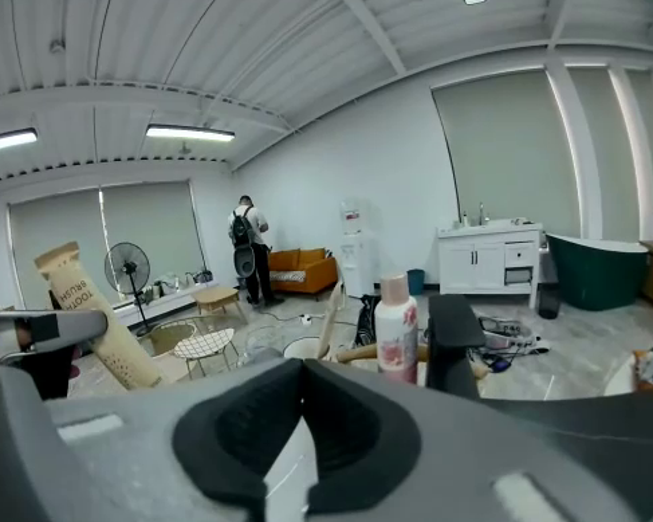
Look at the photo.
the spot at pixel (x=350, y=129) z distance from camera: 267.5 cm
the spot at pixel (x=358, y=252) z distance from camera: 264.2 cm
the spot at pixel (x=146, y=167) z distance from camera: 272.1 cm
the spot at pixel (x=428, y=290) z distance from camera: 262.1 cm
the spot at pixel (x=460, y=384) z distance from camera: 16.7 cm
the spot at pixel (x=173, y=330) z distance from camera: 129.6 cm
